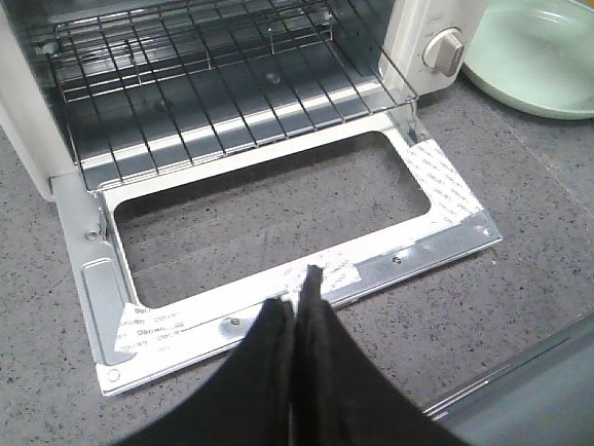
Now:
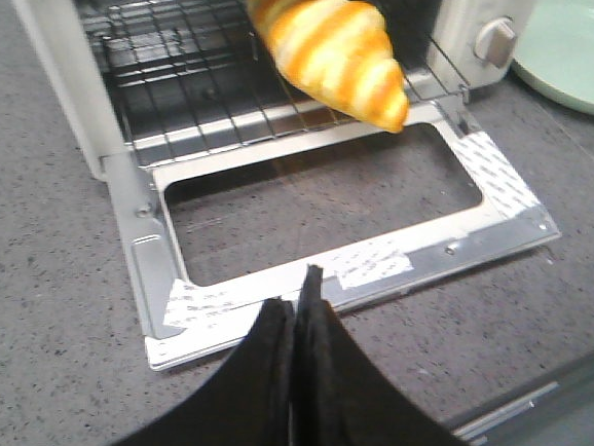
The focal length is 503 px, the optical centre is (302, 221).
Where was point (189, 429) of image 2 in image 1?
on the gripper
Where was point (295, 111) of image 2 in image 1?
[246, 124]
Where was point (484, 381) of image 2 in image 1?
[433, 386]
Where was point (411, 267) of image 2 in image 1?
[360, 278]
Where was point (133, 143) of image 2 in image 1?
[80, 163]
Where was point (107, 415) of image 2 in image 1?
[62, 441]
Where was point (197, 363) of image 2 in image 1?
[151, 384]
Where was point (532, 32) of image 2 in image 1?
[482, 32]
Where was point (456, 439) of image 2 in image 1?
on the gripper
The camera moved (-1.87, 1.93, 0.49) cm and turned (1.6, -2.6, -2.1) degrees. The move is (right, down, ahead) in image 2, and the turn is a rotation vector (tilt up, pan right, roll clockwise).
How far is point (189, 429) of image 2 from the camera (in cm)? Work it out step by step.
Same point in image 1: it moves with the camera, so can't triangulate
Estimated depth ≈ 6.5 cm
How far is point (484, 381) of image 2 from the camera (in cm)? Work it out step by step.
Same point in image 1: (433, 386)
Lens distortion: small
Without the rotation = (433, 386) rotated by (-1.6, 2.6, 2.1) degrees = (453, 409)
Disparity in x = 453 - 484 = -31 px
Pixels from centre = 453 - 302 = 151 px
Depth = (focal length × move right - pixels from centre × move ahead) / disparity = (503 × (-1.87) - 151 × 0.49) / (-31) = (-940.61 - 73.99) / (-31) = -1014.6 / (-31) = 32.7 cm
